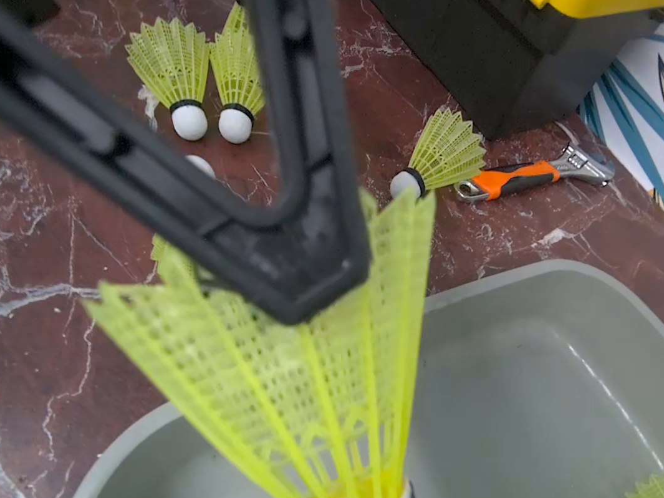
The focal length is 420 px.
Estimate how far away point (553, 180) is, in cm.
41.9
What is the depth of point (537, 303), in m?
0.307
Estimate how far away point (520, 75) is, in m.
0.376
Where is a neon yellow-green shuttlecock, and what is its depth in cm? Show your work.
Position in the image: (310, 392)
Opposite edges: (117, 343), (415, 373)
Span in pixels = √((415 - 117)² + (373 - 343)²) = 300 px
Real span ≈ 5.1 cm
Depth = focal length · real span / span in pixels = 420 · 5.1 / 300 = 7.1 cm
